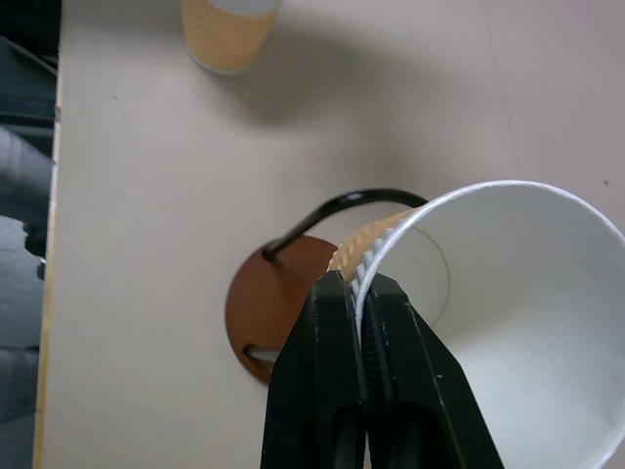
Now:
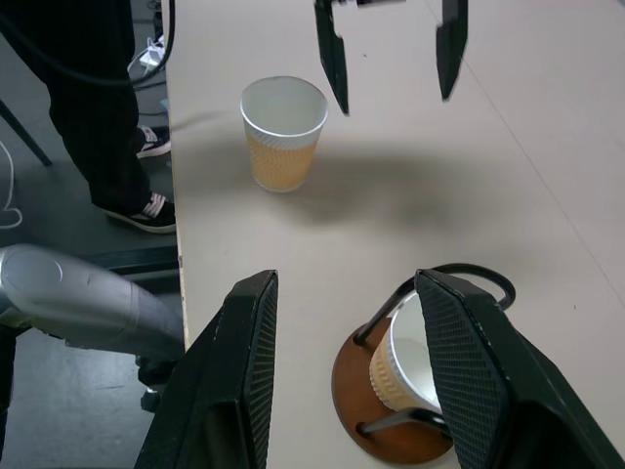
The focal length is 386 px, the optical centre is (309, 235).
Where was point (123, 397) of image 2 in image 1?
[15, 262]
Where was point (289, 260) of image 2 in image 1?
[205, 144]
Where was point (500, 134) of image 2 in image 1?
[484, 57]
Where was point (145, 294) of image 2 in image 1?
[35, 152]
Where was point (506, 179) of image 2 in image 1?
[475, 110]
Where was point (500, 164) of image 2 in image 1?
[474, 92]
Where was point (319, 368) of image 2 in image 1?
[216, 278]
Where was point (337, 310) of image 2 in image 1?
[251, 215]
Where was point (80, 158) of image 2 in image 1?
out of view
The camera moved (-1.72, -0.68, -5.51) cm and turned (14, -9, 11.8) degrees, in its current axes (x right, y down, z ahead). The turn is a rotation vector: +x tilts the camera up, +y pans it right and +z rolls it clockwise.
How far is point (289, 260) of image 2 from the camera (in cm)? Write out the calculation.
Same point in image 1: (205, 144)
Lens distortion: small
With the camera's turn undone = (205, 144) rotated by (-14, 9, -11.8) degrees = (263, 257)
Disparity in x = 263 − 289 = -26 px
Pixels from centre = 263 − 309 = -46 px
Depth = (focal length × move right − pixels from centre × move ahead) ÷ disparity = (386 × (-1.72) − (-46) × (-5.51)) ÷ (-26) = (-663.92 − 253.46) ÷ (-26) = -917.38 ÷ (-26) = 35.3 cm
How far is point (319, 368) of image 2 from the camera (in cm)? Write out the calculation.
Same point in image 1: (216, 278)
Lens distortion: small
With the camera's turn undone = (216, 278) rotated by (-14, 9, -11.8) degrees = (295, 389)
Disparity in x = 295 − 319 = -24 px
Pixels from centre = 295 − 309 = -14 px
Depth = (focal length × move right − pixels from centre × move ahead) ÷ disparity = (386 × (-1.72) − (-14) × (-5.51)) ÷ (-24) = (-663.92 − 77.14) ÷ (-24) = -741.06 ÷ (-24) = 30.9 cm
